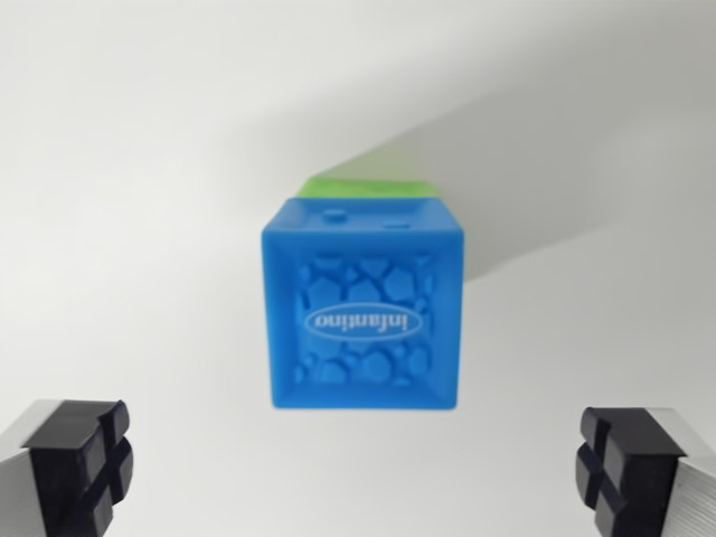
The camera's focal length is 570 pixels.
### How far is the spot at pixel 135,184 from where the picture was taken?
About 24.5 centimetres.

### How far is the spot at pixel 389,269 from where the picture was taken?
About 15.1 centimetres.

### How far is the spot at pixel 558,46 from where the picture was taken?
About 22.7 centimetres.

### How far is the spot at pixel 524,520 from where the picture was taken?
About 29.7 centimetres.

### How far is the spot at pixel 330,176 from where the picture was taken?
About 24.3 centimetres.

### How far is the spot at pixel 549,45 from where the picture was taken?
About 22.7 centimetres.

